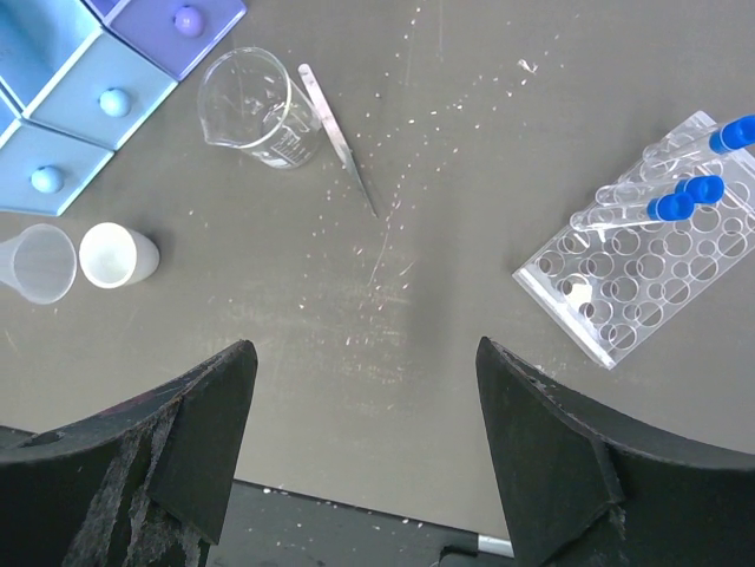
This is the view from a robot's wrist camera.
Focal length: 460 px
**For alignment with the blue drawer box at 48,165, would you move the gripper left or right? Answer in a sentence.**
Compared with the jaws, the blue drawer box at 48,165 is off to the left.

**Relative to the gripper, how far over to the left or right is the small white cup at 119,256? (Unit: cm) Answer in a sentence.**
The off-center distance of the small white cup at 119,256 from the gripper centerline is 17.5 centimeters left.

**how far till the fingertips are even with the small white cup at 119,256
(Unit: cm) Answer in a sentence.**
Along where the gripper points, the separation between its tips and the small white cup at 119,256 is 14.2 centimeters.

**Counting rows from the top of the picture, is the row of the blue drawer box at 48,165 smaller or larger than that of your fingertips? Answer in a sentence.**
The row number is smaller for the blue drawer box at 48,165.

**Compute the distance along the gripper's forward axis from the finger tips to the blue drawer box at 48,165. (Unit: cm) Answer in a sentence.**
Moving straight along its axis, the tool tip reaches the level of the blue drawer box at 48,165 after 19.1 centimeters.

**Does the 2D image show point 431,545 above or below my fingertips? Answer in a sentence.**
In the 2D image, point 431,545 is below the fingertips.

